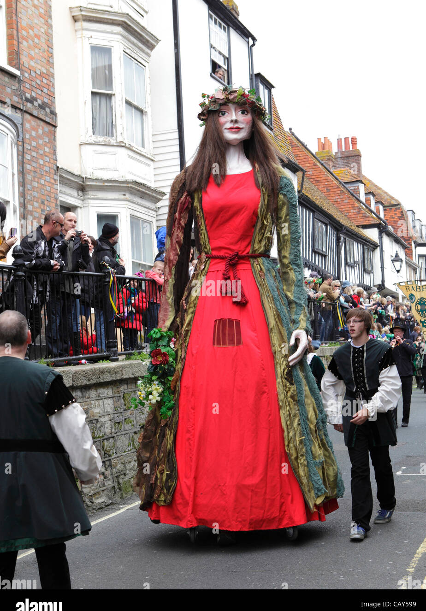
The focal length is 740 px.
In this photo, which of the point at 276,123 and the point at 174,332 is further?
the point at 276,123

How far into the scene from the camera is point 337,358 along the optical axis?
5.65 metres

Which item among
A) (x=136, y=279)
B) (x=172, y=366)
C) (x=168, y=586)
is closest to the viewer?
(x=168, y=586)

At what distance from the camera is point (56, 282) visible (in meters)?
7.05

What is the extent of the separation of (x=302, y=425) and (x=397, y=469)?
3617mm

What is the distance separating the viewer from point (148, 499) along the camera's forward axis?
5.05 m

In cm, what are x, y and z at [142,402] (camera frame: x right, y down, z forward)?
(-51, 70, 532)

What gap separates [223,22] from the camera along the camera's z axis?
19.8 m

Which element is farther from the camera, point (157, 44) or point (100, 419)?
point (157, 44)

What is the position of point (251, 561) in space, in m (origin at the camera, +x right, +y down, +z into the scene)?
(0.24, 1.59, 4.58)

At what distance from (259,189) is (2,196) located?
627 cm

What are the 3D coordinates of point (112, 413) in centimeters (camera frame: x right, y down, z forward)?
(-100, 107, 734)

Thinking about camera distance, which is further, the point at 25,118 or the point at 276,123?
the point at 276,123

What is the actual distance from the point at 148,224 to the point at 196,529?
11.8 m

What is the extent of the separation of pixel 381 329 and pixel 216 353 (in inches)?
513

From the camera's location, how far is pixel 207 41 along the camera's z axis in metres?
18.5

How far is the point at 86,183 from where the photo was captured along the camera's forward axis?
47.2 feet

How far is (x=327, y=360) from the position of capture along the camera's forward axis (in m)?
16.7

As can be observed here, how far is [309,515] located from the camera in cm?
485

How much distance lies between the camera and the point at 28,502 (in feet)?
10.8

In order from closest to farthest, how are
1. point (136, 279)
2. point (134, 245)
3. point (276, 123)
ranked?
1. point (136, 279)
2. point (134, 245)
3. point (276, 123)

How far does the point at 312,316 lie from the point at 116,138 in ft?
18.9
